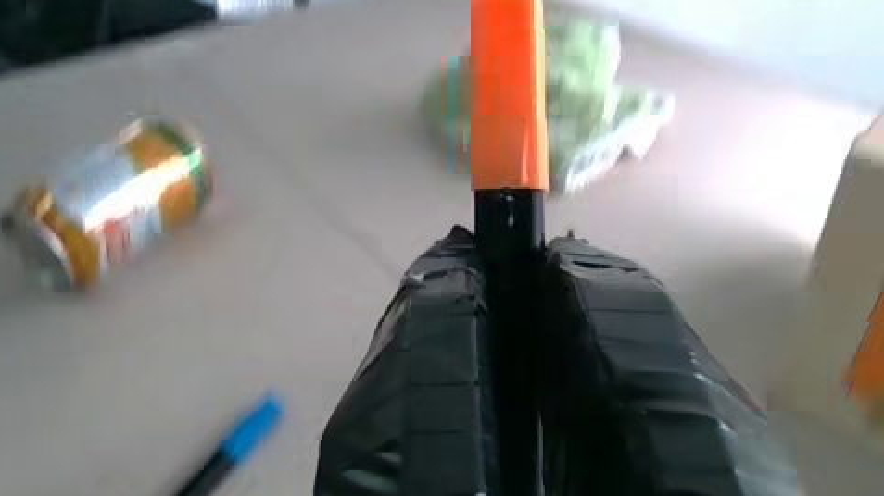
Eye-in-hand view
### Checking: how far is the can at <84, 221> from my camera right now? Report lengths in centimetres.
39.4cm

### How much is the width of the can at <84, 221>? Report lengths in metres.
0.067m

